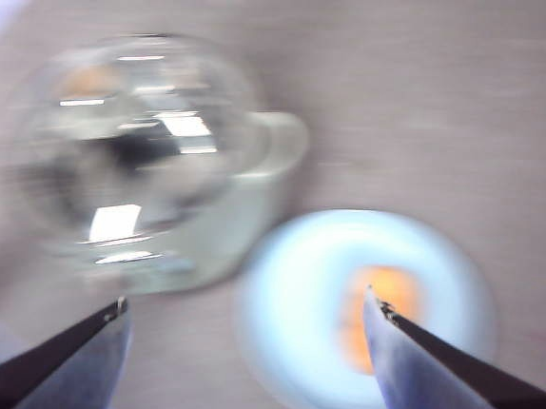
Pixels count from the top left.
To bring the tool in line with the potato @ column 399, row 289, nudge it right.
In the pointing direction, the distance still to close between the jaws and the potato @ column 399, row 289 is 0.191 meters.
